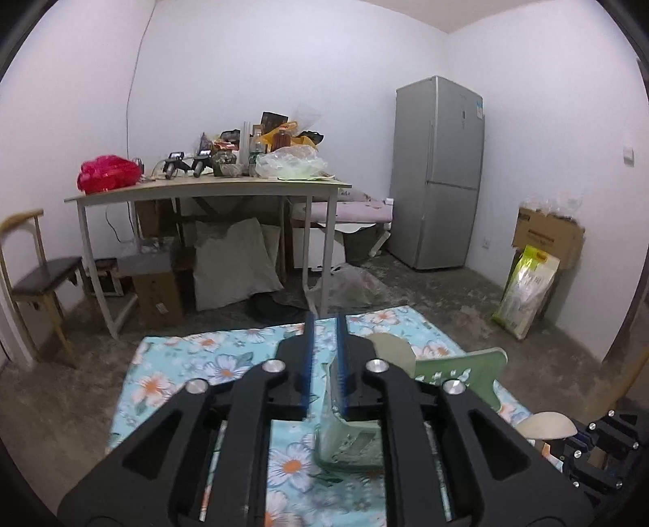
Let me check the distance from the spot at pixel (275, 196) to the spot at pixel (153, 78). Answer in centimetres.

171 cm

For my depth test, please say which of the spot at pixel (338, 297) and the spot at pixel (487, 231) is the farther object.

the spot at pixel (487, 231)

When you look at this photo, can you tell me which of the two, the spot at pixel (501, 290) or the spot at pixel (278, 297), is positioned farther away from the camera that took it?

the spot at pixel (501, 290)

I'd like the distance from the camera to the spot at pixel (275, 196). Answer in centimetres.

174 cm

How far is the spot at pixel (501, 290) away from the spot at pixel (278, 297), in centimetres?

177 cm

From this vantage point, how far off is the spot at pixel (153, 78), in centimetres?

137 cm

What's the depth of the spot at pixel (142, 101) in this frame, in centimetres?

143 cm

What is the distance between the spot at pixel (487, 231) and the spot at pixel (338, 297), measured point to point, in centimetres?

153 cm

